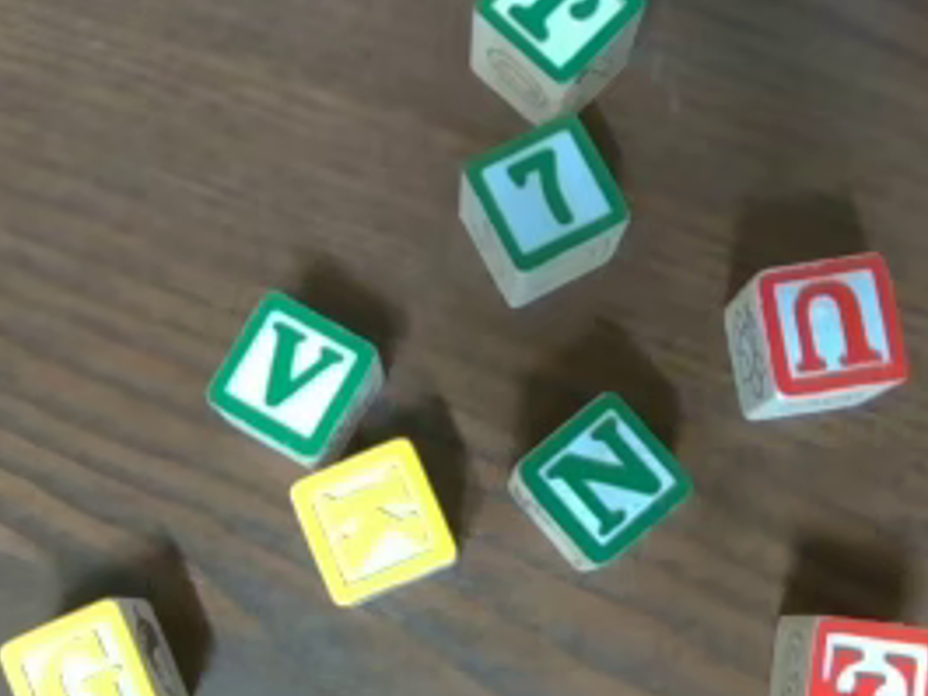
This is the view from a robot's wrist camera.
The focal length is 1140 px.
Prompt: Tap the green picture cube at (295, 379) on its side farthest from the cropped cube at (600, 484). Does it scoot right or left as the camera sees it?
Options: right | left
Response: right

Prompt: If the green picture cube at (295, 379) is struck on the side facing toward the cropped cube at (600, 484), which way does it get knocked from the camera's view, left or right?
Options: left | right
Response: left

